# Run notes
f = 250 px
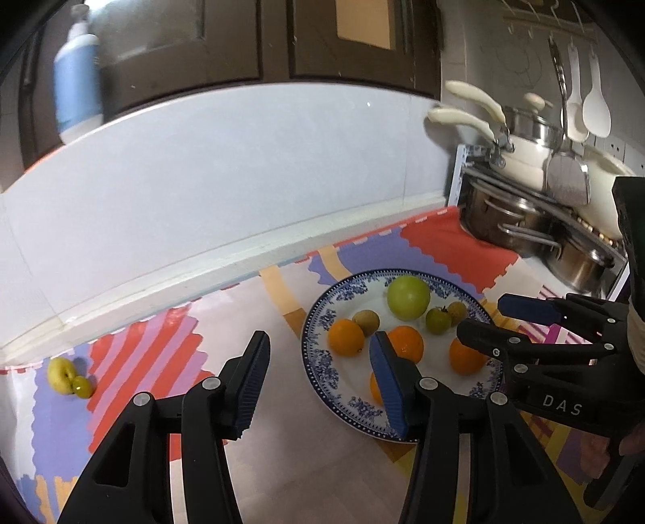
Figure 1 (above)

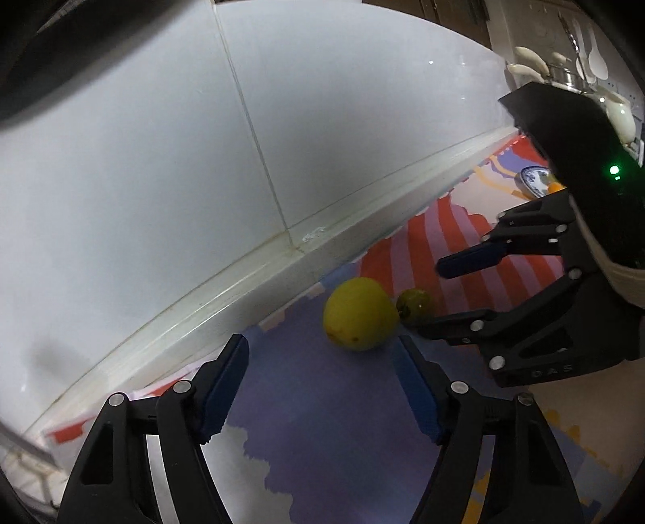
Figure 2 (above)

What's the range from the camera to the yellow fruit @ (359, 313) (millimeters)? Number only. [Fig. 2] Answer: 144
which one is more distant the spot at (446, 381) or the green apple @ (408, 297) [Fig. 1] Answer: green apple @ (408, 297)
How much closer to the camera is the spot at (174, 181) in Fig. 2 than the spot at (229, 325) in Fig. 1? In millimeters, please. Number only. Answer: 145
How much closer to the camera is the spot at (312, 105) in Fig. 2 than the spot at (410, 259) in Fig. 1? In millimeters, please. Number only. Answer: 208
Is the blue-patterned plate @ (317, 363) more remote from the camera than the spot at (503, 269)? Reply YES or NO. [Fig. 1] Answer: NO.
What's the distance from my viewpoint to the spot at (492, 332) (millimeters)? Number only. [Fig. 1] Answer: 120
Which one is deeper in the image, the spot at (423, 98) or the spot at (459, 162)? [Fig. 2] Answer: spot at (459, 162)
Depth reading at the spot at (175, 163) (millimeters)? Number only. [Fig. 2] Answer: 118
